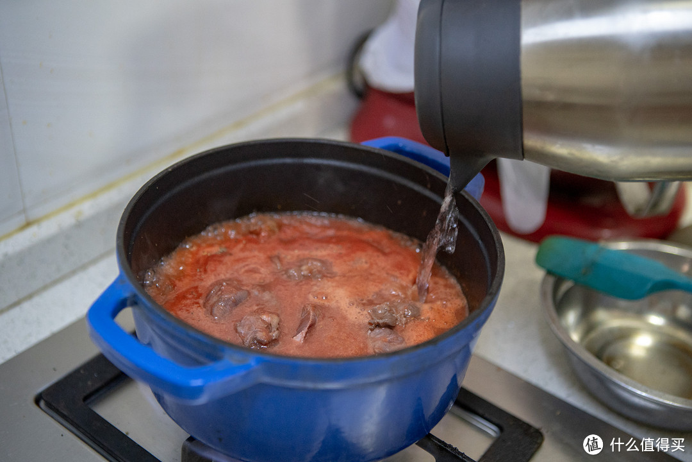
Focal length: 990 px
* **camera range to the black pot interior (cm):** 68.6
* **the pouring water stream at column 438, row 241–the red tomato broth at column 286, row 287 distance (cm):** 10.3
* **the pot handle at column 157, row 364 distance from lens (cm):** 48.9
